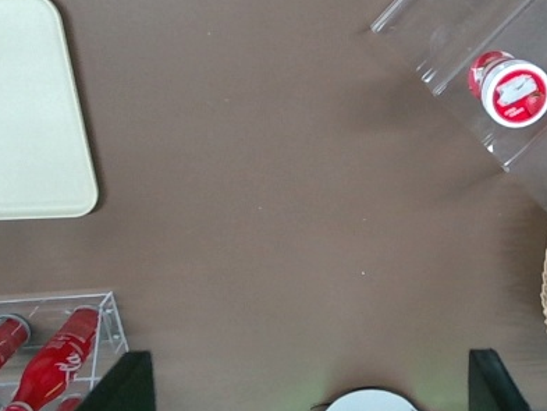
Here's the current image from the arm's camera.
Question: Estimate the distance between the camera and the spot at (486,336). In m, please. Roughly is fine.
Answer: 0.72m.

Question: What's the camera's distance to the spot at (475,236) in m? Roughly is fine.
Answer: 0.65m.

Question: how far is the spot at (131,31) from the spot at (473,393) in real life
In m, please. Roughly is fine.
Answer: 0.56m.

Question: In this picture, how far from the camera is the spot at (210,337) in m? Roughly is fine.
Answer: 0.75m.

